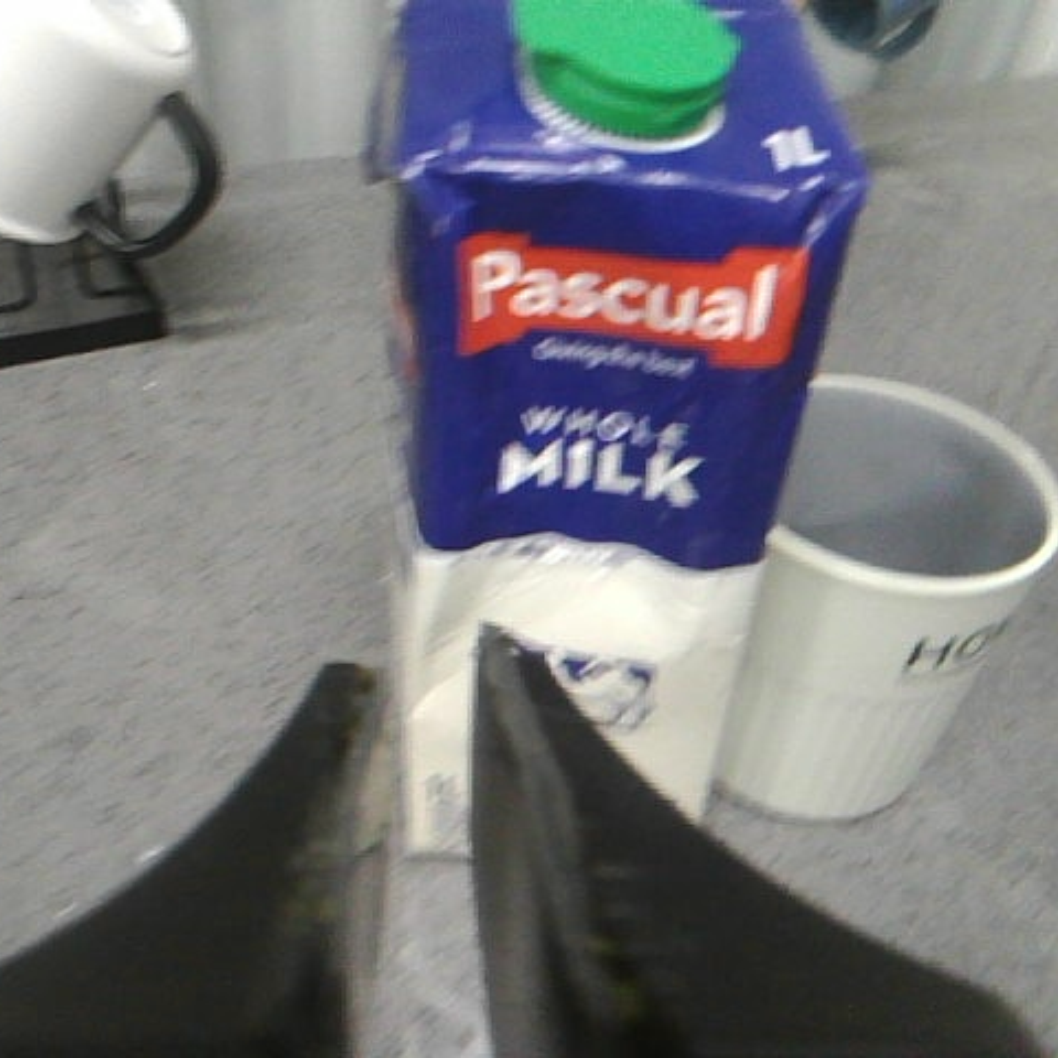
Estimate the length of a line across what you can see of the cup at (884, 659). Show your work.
Actual span: about 11.5 cm
Endpoints: (841, 819), (954, 402)
Span in the image = sqrt((954 - 841)^2 + (819 - 402)^2) = 432 px
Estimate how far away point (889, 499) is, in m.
0.294
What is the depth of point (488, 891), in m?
0.106
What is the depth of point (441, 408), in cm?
19.1
